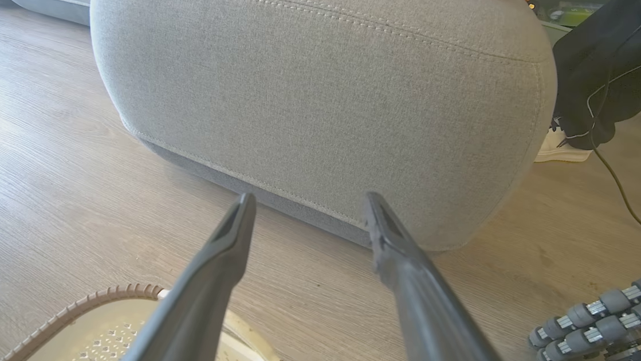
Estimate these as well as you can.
Operator: closer one? the grey seat at column 320, row 85 / pixel column 226, row 239
Robot: pixel column 226, row 239
Operator: What's the range from the camera to pixel column 126, row 252 in millimetres?
Robot: 418 mm
Operator: camera distance: pixel column 444, row 316 less than pixel column 59, row 162? Reply YES or NO.
Robot: YES
Operator: what's the real distance the grey seat at column 320, row 85 to pixel column 59, row 162
Measure in millimetres.
Robot: 574 mm
Operator: How far from the camera would you say pixel column 496, row 94 is in millimetres?
Robot: 223 mm
